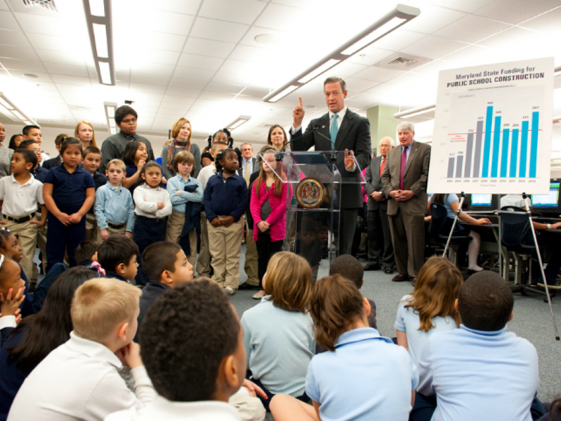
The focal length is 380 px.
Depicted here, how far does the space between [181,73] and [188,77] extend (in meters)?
0.28

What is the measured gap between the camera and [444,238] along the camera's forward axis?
448 centimetres

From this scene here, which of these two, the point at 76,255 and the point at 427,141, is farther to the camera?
the point at 427,141

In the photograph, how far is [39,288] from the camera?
204cm

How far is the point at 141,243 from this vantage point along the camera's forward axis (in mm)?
3281

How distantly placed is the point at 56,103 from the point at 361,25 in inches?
318

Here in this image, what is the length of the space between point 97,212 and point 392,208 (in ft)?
9.90

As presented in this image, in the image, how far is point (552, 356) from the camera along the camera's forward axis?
7.55ft

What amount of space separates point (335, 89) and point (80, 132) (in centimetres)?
270

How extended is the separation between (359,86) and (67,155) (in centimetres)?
562

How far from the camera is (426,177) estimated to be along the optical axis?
13.2 feet

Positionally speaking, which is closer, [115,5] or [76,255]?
[76,255]

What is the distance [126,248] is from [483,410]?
175cm

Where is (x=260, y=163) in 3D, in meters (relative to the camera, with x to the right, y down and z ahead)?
(-0.19, -0.44, 3.56)

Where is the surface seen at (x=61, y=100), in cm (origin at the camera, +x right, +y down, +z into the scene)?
(-525, -264, 912)

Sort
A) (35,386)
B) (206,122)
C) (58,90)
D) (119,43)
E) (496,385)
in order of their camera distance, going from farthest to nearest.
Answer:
(206,122)
(58,90)
(119,43)
(496,385)
(35,386)

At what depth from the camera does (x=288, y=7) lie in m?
4.38

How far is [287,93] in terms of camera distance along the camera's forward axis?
732 centimetres

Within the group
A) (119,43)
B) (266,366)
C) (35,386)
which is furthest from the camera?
(119,43)

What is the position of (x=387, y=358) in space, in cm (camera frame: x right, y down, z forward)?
(29, 39, 101)

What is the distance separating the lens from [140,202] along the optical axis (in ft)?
10.6

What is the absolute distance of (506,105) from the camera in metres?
2.49

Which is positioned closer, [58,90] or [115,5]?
[115,5]
